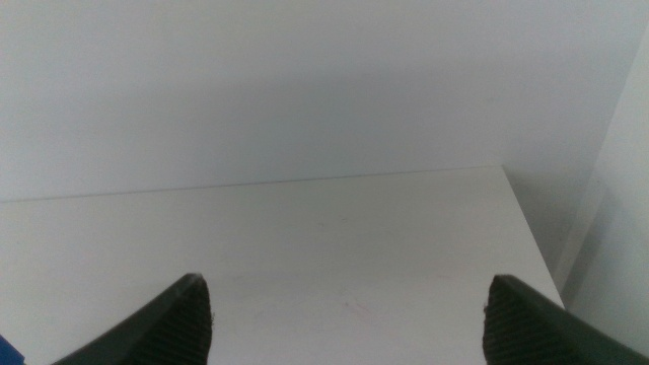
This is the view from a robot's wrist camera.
Query: Along the viewing direction, how far away is point x=213, y=176 in centimeters?
Result: 67.9
Query: Camera-to-point x=379, y=326 range in centimeters?
Result: 49.4
Query: How far does the camera sit from point x=256, y=66 in centimeters?
Result: 56.1
Query: What distance separates point x=177, y=58 from the camera in centimeters?
Result: 55.3
Query: How far does point x=267, y=102 lie from the point of view of this shot in centimeters?
Result: 59.5
Query: what is distance of point x=458, y=192 to the camera
Use centimeters.
Result: 63.8
Query: If you stretched a string from point x=5, y=16 straight to point x=256, y=66, how long would it be in centimeters?
Result: 28.3
Query: Range to point x=5, y=16 in centimeters?
Result: 51.5
